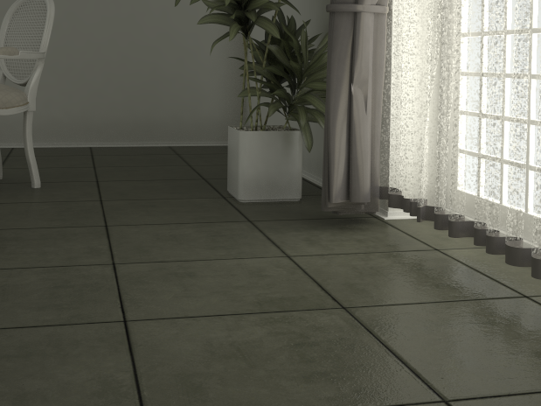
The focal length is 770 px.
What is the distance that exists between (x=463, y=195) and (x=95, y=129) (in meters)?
3.98

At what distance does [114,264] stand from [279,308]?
2.30ft

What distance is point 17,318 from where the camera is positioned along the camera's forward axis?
6.97ft

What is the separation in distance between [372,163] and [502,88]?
100 centimetres

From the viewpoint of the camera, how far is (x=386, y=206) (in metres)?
3.56

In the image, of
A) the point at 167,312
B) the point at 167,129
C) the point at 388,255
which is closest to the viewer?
the point at 167,312

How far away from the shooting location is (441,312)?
7.41ft

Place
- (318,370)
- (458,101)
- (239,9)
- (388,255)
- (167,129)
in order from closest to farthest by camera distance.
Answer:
(318,370) < (458,101) < (388,255) < (239,9) < (167,129)

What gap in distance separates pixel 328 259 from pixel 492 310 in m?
0.68

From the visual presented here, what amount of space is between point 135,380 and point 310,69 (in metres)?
2.26

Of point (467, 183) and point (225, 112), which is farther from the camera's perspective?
point (225, 112)

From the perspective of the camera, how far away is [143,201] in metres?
3.83

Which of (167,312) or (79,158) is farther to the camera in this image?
(79,158)

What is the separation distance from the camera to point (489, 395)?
5.68 feet

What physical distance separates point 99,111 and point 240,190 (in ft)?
8.55

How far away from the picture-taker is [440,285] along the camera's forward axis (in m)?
2.52

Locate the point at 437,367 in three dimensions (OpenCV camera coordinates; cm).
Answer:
(38, 37, 187)

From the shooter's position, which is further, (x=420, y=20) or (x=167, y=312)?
(x=420, y=20)

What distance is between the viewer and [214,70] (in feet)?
20.4

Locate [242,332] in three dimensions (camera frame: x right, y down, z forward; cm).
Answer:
(-7, 33, 206)

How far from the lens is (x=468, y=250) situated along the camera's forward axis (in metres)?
2.98

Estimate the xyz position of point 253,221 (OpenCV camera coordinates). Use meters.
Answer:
(-0.07, 0.08, 3.41)

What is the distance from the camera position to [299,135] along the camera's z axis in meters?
3.86
